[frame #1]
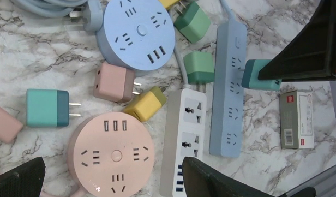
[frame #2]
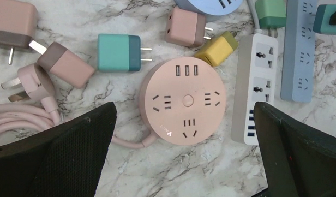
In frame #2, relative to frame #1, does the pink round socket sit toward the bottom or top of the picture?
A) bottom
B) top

B

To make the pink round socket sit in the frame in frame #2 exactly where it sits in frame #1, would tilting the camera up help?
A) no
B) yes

B

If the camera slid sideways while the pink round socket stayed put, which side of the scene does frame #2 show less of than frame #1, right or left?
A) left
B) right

B

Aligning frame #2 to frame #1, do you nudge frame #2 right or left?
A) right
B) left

B

